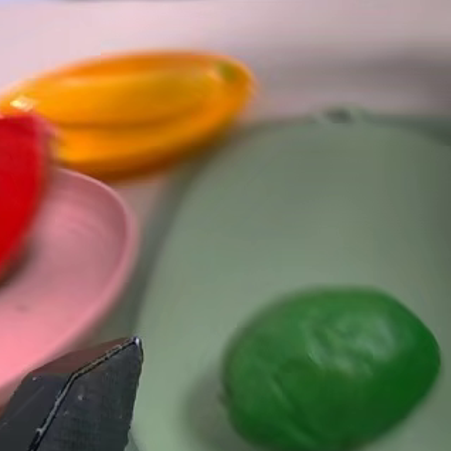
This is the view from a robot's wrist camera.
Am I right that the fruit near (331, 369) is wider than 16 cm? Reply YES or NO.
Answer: NO
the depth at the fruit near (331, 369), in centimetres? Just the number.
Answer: 16.2
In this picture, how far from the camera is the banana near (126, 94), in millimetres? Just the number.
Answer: 418
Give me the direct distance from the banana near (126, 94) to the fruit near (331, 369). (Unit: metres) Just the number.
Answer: 0.339
